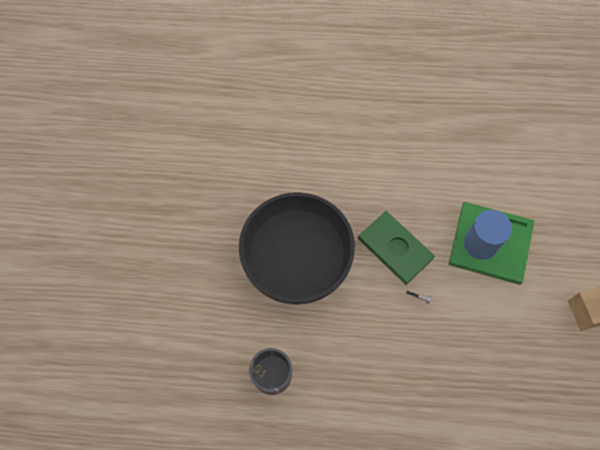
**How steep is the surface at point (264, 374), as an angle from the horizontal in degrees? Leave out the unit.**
0

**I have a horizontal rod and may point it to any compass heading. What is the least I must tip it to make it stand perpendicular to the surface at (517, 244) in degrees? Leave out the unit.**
90

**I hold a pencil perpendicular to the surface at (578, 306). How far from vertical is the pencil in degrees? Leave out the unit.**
90

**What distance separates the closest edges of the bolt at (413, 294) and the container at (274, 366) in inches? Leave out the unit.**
5

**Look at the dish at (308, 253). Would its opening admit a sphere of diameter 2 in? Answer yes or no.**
Yes

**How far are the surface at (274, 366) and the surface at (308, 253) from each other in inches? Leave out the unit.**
4

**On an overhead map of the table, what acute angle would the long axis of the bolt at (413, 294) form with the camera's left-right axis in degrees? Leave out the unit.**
21

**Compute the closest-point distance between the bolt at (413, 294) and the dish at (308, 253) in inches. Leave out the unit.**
2

